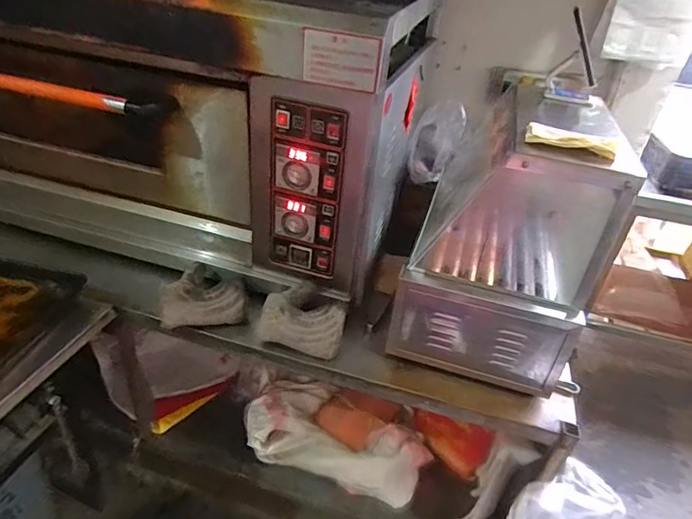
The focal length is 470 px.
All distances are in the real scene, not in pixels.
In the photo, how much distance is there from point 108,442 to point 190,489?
27.3 cm

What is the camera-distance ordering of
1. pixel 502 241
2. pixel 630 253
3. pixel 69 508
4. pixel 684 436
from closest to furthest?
pixel 502 241
pixel 69 508
pixel 684 436
pixel 630 253

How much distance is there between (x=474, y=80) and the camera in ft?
5.303

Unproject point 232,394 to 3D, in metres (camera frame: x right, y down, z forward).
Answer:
(-0.368, 0.436, 1.521)

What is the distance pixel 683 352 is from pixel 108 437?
84.60 inches

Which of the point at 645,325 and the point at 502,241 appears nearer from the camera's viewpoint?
the point at 502,241

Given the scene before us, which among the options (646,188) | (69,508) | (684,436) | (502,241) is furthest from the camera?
(684,436)

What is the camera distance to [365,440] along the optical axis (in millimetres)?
1361

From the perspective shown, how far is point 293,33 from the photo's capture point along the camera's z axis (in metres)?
0.798

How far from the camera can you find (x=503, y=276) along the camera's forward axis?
97.5cm

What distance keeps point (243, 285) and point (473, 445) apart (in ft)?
2.560

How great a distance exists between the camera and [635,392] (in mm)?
1950

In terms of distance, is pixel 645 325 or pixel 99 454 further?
pixel 645 325

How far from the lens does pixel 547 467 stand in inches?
36.53

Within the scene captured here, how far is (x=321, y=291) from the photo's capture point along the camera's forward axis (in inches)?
41.07

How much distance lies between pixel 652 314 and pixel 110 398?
6.912ft

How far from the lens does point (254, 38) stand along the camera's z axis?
2.616 feet

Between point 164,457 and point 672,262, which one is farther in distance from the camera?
point 672,262

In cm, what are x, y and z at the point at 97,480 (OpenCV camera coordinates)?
(-70.0, 62.2, 132.6)

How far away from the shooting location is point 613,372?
196.0 cm

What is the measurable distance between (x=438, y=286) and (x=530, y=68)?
1033 millimetres

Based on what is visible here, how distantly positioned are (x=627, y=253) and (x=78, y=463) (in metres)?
2.411

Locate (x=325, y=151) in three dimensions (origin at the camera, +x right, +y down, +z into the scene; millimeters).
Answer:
(-38, -202, 877)
